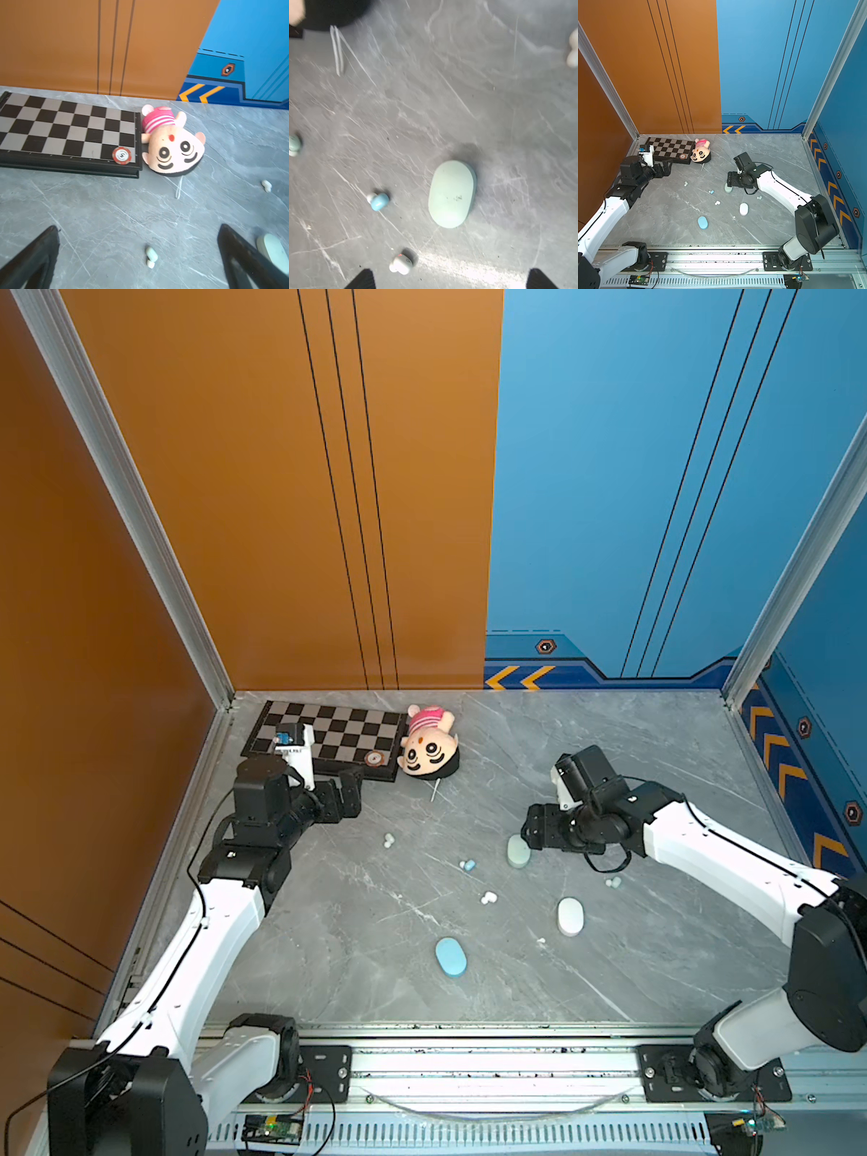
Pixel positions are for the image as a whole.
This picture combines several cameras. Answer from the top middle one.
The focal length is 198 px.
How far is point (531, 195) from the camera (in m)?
0.182
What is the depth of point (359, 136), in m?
0.243
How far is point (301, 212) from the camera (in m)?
0.279
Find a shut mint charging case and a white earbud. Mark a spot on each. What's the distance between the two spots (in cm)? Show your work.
Shut mint charging case: pixel (452, 194), depth ≈ 17.7 cm
White earbud: pixel (402, 263), depth ≈ 21.3 cm
Offset in the image plane ≈ 9.2 cm
Depth offset = 21.3 - 17.7 = 3.6 cm
Straight-line distance = √(offset in the image plane² + depth offset²) = √(9.2² + 3.6²) = 9.9 cm
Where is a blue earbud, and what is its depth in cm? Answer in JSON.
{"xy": [378, 201], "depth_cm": 22.0}
